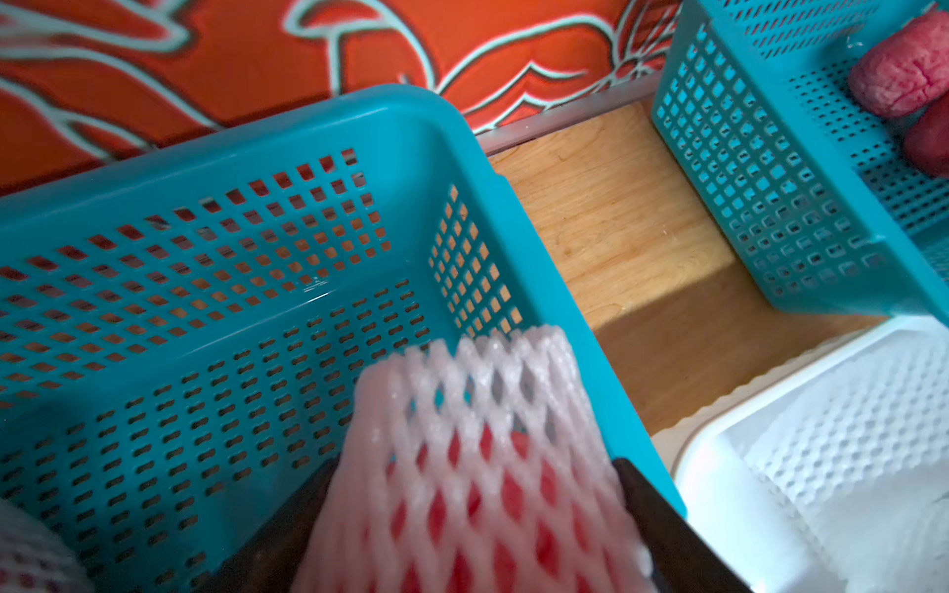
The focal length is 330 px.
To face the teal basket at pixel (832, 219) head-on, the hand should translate 7.6 in right and 1.5 in up.
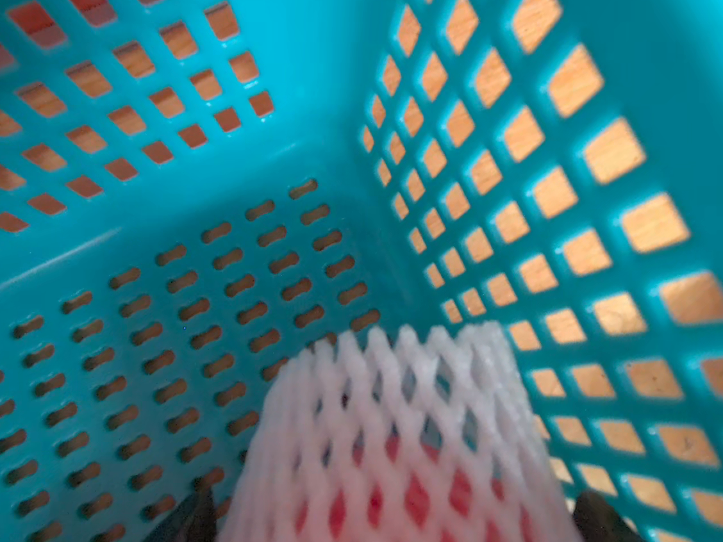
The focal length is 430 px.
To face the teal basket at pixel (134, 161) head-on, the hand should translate 2.9 in left and 2.3 in up.
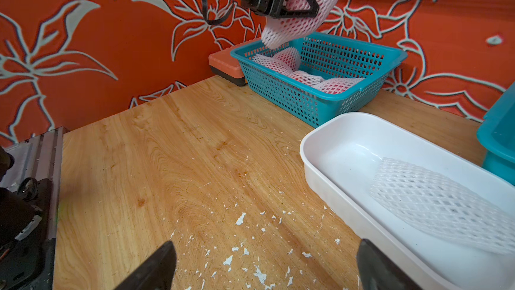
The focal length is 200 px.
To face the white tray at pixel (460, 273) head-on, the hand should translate 8.6 in right and 5.6 in down.
